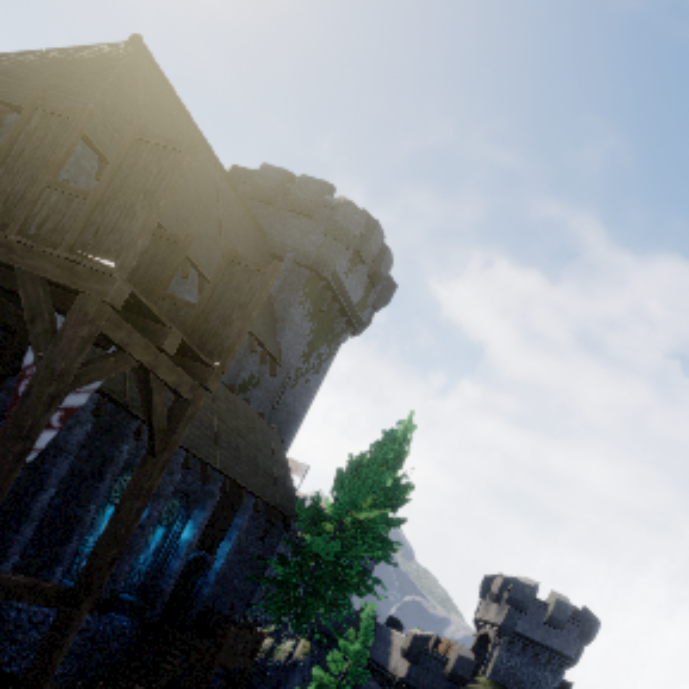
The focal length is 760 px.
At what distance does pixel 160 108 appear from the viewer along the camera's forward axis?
94.2 ft

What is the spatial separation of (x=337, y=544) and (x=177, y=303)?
60.7 ft

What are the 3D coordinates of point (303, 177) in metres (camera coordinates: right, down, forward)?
(-1.74, -7.46, 38.22)

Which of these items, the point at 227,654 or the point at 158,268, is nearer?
the point at 158,268

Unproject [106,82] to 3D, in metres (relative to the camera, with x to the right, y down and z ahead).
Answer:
(-6.83, -7.34, 24.79)

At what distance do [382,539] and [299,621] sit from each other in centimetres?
848

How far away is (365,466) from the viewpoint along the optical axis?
3301 cm

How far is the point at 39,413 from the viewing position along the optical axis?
10.2 m

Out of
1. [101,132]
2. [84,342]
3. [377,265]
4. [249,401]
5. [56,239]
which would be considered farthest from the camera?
[377,265]

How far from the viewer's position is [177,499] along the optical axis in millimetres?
26675

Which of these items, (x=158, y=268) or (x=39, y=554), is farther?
(x=39, y=554)

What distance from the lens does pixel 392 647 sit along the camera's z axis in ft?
169

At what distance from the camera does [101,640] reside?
2372 centimetres

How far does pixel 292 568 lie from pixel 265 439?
5837mm

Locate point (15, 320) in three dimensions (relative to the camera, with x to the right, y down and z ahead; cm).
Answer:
(-585, -28, 1460)

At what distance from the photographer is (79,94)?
23.9 m

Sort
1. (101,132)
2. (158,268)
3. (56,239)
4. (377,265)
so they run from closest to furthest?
(56,239) < (158,268) < (101,132) < (377,265)

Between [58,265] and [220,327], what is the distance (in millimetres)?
3316

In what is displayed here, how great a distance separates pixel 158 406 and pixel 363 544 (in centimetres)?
1992

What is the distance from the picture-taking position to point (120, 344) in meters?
11.3

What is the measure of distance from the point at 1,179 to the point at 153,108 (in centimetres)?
1691

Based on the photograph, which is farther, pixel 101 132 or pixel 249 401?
pixel 249 401

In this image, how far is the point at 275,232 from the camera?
124ft
